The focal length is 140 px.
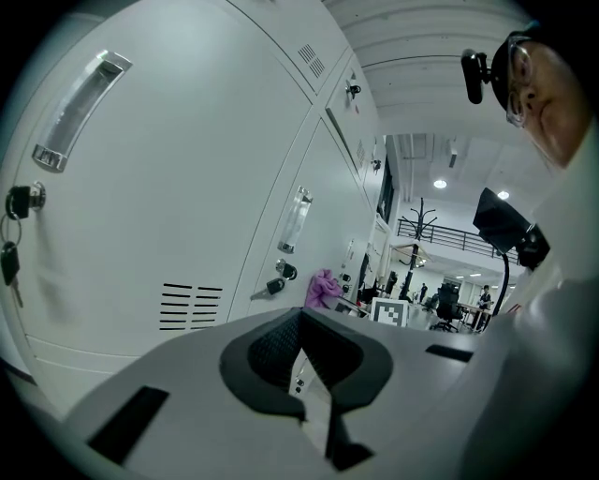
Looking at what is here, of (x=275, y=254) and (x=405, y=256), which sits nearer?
(x=275, y=254)

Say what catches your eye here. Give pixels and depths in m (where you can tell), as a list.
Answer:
- purple cloth [324,285]: 0.304 m
- locker doors [140,187]

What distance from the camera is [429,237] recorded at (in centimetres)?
452.0

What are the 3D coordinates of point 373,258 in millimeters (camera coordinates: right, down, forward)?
(748, 190, 1337)

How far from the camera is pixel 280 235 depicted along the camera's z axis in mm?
210

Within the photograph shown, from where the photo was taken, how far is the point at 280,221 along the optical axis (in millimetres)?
204

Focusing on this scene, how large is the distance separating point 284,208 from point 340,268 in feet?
1.023

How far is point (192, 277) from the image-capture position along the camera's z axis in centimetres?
12.4

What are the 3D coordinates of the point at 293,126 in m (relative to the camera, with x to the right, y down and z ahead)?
(-0.010, -0.170, 0.178)

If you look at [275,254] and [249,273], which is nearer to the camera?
[249,273]

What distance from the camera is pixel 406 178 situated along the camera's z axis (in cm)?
423.4

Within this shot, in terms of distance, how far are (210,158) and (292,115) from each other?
0.143m

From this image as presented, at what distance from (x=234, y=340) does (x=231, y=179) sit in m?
0.144

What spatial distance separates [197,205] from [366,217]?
580 millimetres

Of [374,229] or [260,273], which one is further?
[374,229]

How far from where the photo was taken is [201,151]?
105 millimetres

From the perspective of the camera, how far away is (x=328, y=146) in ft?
0.830

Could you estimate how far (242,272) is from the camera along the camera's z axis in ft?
0.565
